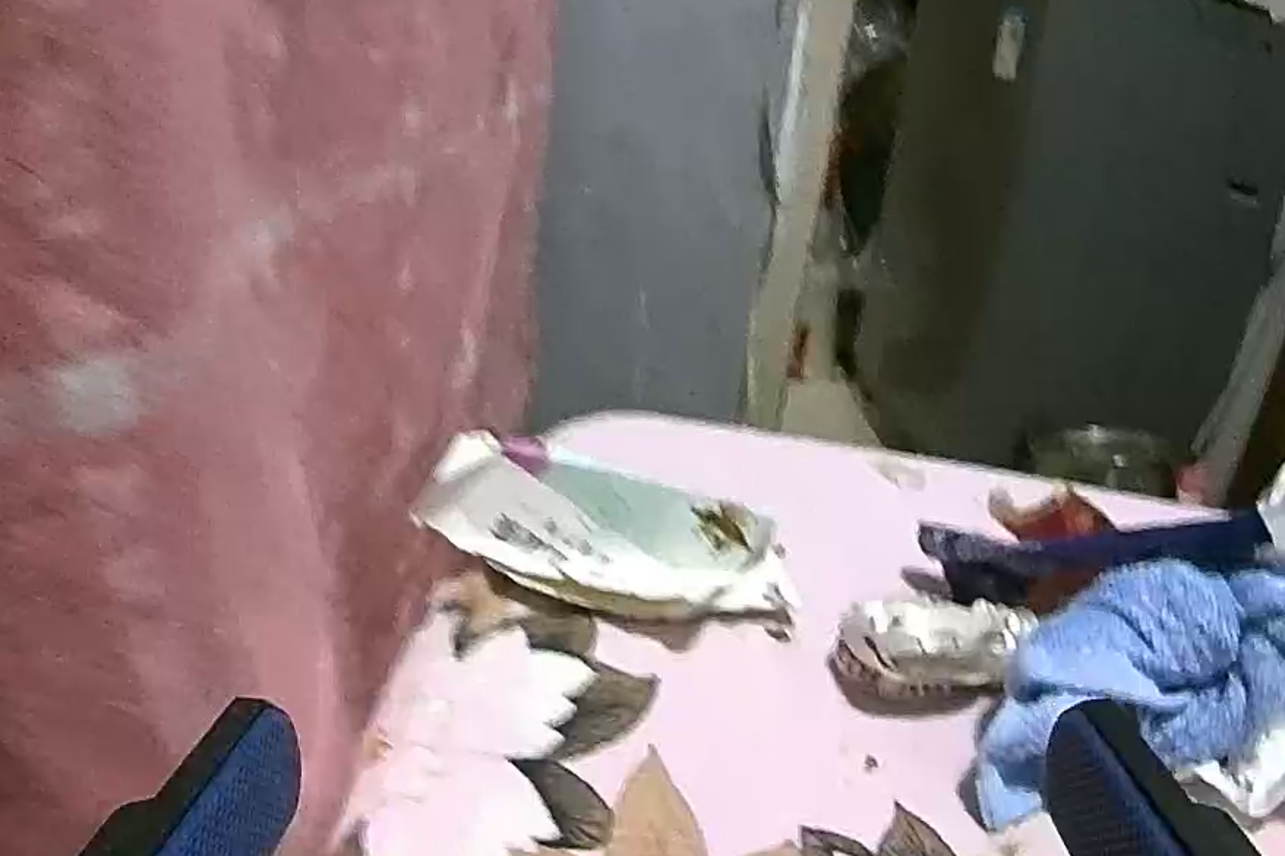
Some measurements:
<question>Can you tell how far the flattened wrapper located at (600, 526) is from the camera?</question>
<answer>27.7 cm</answer>
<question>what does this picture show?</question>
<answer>a slightly blurry view of a pink flower-patterned table by a worn reddish wall, with a crumpled wrapper, a blue cloth and some other clutter on it, and two blue gripper fingers at the bottom edge.</answer>
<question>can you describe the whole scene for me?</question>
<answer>a pink table with a flower and leaf print stands against a scuffed reddish wall, with grey surfaces behind it. on it there's a pale green and white wrapper-like piece, and to the right a light blue cloth, a shiny silvery item, a dark blue strip-like thing and something orange-red. two dark blue gripper fingers poke in from the bottom.</answer>
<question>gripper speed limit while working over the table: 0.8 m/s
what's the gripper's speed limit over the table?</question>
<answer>0.8 m/s</answer>
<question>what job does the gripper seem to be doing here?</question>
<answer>probably clearing up a messy table</answer>
